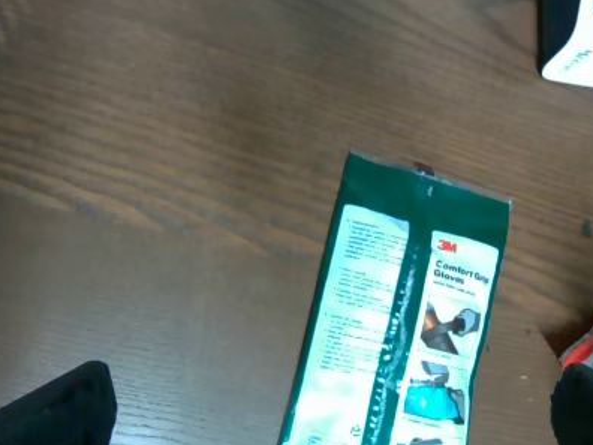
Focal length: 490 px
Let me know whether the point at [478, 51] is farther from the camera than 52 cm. No.
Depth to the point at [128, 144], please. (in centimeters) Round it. 35 cm.
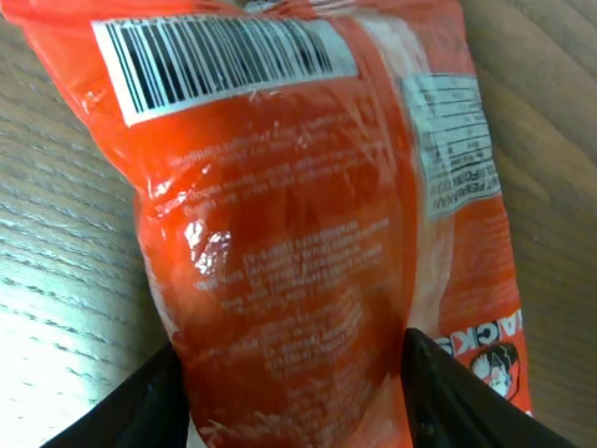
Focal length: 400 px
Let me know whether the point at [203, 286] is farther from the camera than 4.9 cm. Yes.
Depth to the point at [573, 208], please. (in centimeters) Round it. 15 cm.
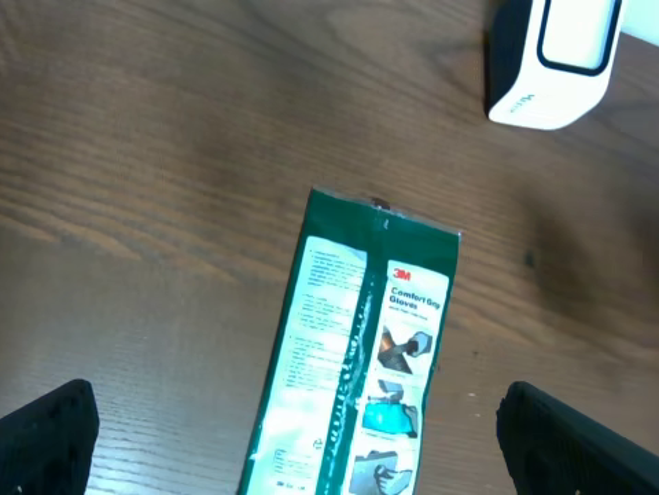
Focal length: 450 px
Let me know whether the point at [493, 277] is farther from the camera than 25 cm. Yes.
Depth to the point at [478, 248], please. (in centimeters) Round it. 42 cm.
